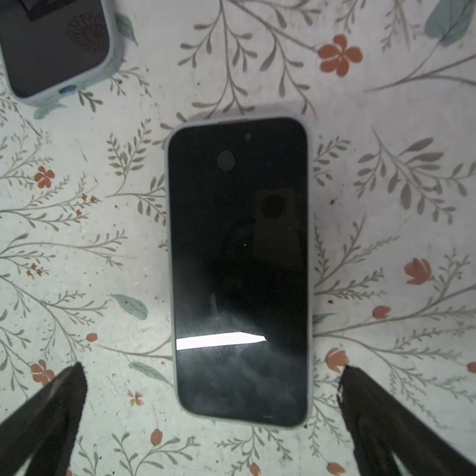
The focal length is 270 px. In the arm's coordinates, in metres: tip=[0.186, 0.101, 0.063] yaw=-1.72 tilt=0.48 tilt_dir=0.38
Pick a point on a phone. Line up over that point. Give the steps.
Phone: pixel (239, 222)
Spot straight below the gripper: (234, 328)
Offset right in the picture ≈ 0.002 m
Offset up in the picture ≈ 0.052 m
Picture right, in the arm's axes = (cos(yaw), sin(yaw)) = (cos(-1.72), sin(-1.72)) = (-0.149, -0.989)
Picture up, in the arm's axes = (-sin(yaw), cos(yaw)) = (0.989, -0.149)
Move = offset right * picture right + offset up * picture up = 0.002 * (-0.149, -0.989) + 0.052 * (0.989, -0.149) = (0.051, -0.010) m
Goal = tip + move = (0.186, 0.101) + (0.051, -0.010) = (0.237, 0.091) m
Length of the move = sqrt(0.051^2 + (-0.010)^2) = 0.052 m
Lined up to begin with (within 0.02 m)? 0.052 >= 0.02, so no
